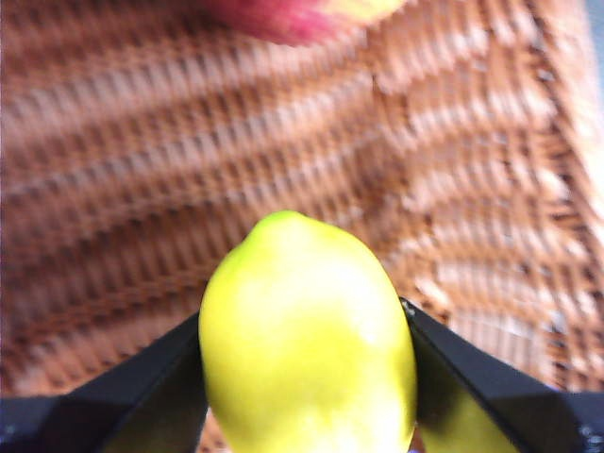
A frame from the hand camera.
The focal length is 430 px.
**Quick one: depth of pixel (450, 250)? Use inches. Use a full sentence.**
Relative to the camera, pixel (450, 250) sits at a depth of 6.1 in.

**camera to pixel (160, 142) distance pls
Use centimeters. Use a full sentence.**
The camera is separated from pixel (160, 142) by 13.5 cm.

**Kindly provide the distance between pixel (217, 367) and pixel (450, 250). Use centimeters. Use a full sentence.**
Pixel (217, 367) and pixel (450, 250) are 9.9 cm apart.

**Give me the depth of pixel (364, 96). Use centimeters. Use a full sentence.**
Along the camera's viewing axis, pixel (364, 96) is 15.4 cm out.

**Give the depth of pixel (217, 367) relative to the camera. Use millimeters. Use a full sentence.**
Looking through the camera, pixel (217, 367) is about 89 mm away.

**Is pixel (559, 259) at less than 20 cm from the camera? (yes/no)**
yes

